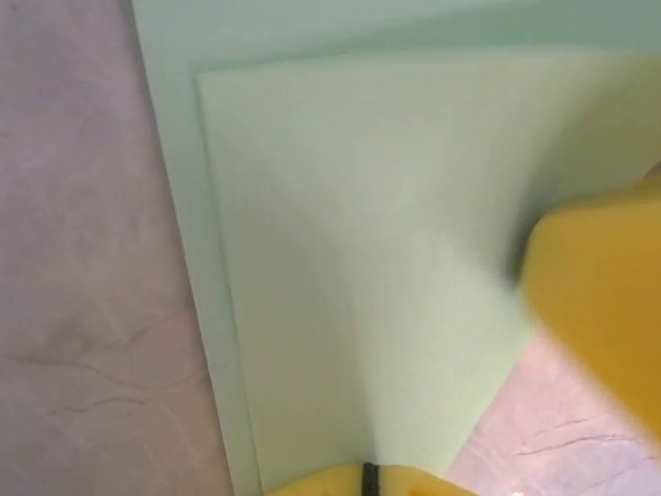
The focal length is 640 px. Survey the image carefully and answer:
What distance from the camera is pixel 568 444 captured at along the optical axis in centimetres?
11.4

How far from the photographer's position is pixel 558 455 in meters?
0.114

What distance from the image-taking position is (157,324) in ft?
0.233

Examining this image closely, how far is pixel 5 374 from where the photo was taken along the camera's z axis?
65 millimetres

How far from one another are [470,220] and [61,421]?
0.055 meters

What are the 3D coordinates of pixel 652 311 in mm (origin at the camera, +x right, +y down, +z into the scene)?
(37, 7, 71)

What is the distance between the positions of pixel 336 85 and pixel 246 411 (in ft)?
0.133

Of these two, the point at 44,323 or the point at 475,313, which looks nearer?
the point at 44,323

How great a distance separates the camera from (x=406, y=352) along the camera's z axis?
0.089m

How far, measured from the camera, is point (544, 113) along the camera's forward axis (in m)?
0.086

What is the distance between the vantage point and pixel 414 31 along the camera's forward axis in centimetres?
7.3

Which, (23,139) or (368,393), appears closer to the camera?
(23,139)

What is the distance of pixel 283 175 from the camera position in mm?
72

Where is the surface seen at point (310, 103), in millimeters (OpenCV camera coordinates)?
(-2, -16, 71)

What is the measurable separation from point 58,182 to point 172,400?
2.8 centimetres

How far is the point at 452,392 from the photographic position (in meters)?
0.096

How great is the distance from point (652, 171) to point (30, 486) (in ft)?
0.318

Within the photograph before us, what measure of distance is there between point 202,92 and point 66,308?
26 mm

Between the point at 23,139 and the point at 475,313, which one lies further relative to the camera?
the point at 475,313

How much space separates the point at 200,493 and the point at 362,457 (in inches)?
0.92

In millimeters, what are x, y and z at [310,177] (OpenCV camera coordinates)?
(-2, -8, 73)
